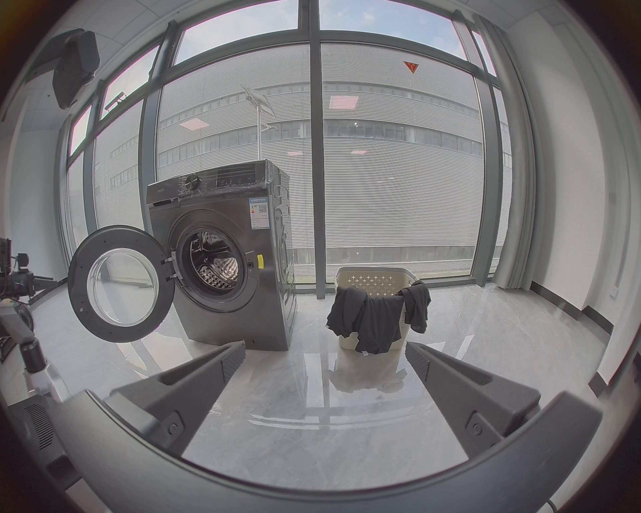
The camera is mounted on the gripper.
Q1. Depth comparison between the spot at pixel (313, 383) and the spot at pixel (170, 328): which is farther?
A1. The spot at pixel (170, 328), by depth.

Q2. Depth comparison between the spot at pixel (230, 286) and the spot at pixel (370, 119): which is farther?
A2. The spot at pixel (370, 119), by depth.

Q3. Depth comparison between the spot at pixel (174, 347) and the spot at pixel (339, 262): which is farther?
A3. The spot at pixel (339, 262), by depth.

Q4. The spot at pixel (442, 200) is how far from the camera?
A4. It's 1159 mm away.

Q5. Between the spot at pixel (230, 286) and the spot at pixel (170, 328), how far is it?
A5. I get 650 mm.

